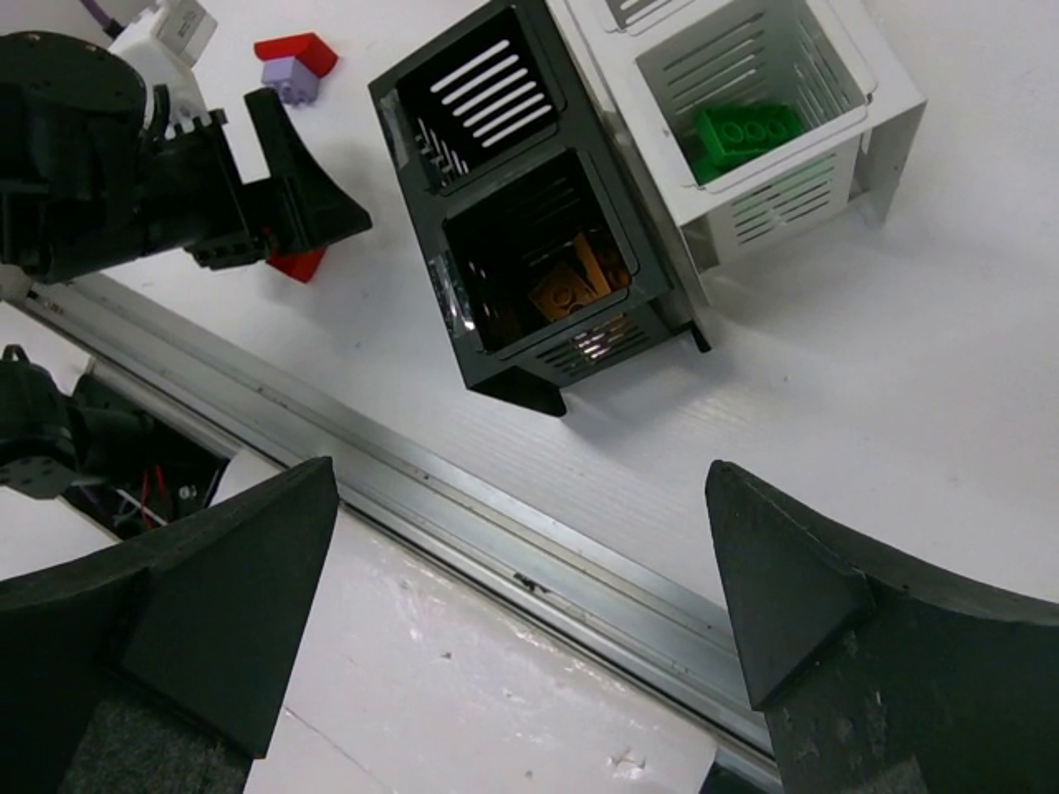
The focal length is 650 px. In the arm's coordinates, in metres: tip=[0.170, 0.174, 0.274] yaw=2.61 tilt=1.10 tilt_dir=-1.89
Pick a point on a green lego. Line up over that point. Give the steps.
Green lego: at (737, 136)
Going straight down, the gripper lands at: (704, 499)
Error right in the image ≈ 0.037 m
Error up in the image ≈ 0.190 m
Image right, in the arm's axes = (cos(yaw), sin(yaw)) = (cos(2.61), sin(2.61)) = (-0.862, 0.507)
Image up, in the arm's axes = (-sin(yaw), cos(yaw)) = (-0.507, -0.862)
Move = error right × image right + error up × image up = 0.037 × (-0.862, 0.507) + 0.190 × (-0.507, -0.862) = (-0.128, -0.145) m
New position = tip + move = (0.170, 0.174) + (-0.128, -0.145) = (0.042, 0.029) m
Length of the move = √((-0.128)² + (-0.145)²) = 0.193 m
Lined up before the move (within 0.02 m)? 0.193 ≥ 0.02, so no
